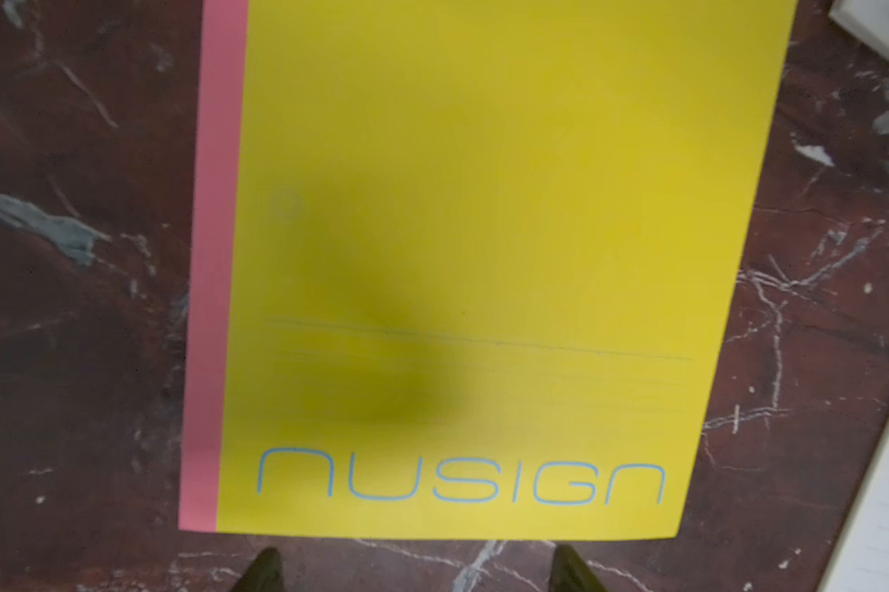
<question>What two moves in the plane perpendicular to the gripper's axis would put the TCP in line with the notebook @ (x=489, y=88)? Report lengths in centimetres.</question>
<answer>The gripper should go 2 centimetres right and 8 centimetres up.</answer>
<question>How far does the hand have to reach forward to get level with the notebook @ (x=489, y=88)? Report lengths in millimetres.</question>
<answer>About 69 millimetres along the axis.</answer>
